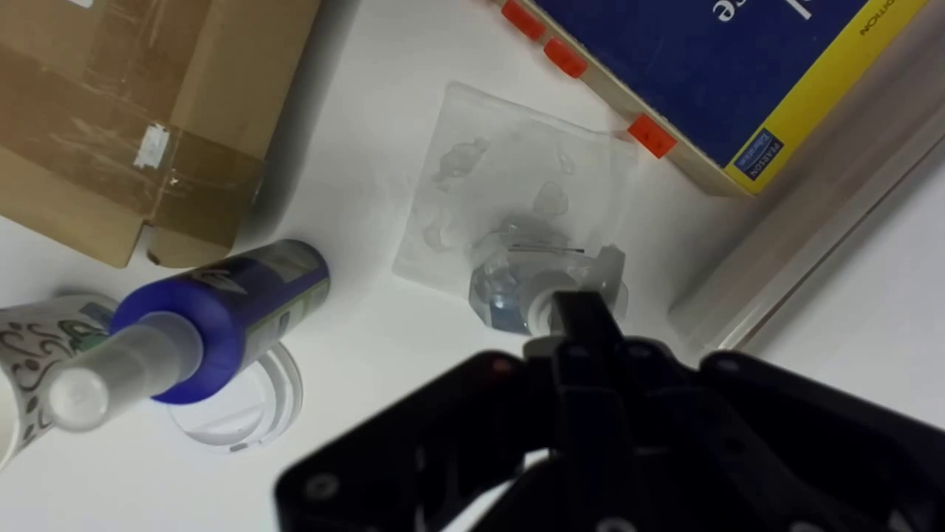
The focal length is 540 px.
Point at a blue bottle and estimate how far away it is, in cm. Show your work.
Location: (198, 322)
Opposite edges: (167, 278), (207, 397)
Apparent size = sqrt((207 - 167)^2 + (397 - 278)^2) = 126 px
Real size: about 4.8 cm
Distance from the camera = focal length * real size / apparent size = 540 * 4.8 / 126 = 20.6 cm
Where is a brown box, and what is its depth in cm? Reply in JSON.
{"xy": [145, 82], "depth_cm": 26.5}
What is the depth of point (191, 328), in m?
0.199
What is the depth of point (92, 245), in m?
0.285
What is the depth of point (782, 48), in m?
0.286
